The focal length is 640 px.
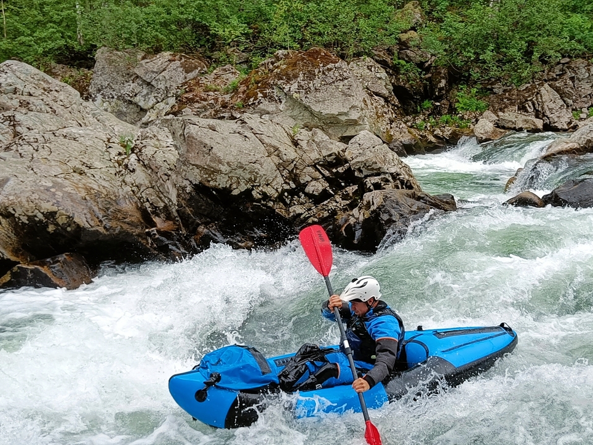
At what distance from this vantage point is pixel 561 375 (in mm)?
5125

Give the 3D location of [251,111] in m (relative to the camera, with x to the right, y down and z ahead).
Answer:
(-0.99, -2.60, 15.02)

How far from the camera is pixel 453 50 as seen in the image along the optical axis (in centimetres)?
1838

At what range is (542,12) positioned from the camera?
1775 centimetres

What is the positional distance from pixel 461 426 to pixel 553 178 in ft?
24.8

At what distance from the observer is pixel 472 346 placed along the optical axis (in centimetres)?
530

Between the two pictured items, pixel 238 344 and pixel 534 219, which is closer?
pixel 238 344

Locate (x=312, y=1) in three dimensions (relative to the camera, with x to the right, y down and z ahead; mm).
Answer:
(482, -6082, 17298)

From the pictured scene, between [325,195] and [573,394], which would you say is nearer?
[573,394]

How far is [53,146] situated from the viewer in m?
8.96

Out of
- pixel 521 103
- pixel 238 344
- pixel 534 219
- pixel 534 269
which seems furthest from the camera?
pixel 521 103

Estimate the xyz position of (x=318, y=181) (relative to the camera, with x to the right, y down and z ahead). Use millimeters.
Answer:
(368, -632, 9665)

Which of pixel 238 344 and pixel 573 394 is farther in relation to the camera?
pixel 238 344

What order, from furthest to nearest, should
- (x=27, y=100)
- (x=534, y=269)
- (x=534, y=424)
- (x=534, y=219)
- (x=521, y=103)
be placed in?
1. (x=521, y=103)
2. (x=27, y=100)
3. (x=534, y=219)
4. (x=534, y=269)
5. (x=534, y=424)

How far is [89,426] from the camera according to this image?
16.8 ft

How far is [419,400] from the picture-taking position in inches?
196

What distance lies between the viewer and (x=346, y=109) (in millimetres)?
14691

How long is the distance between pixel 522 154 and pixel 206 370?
425 inches

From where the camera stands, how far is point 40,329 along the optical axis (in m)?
6.69

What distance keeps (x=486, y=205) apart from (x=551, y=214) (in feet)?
3.91

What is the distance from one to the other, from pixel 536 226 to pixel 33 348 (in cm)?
620

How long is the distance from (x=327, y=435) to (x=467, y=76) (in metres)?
15.8

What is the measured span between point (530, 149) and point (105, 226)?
960 cm
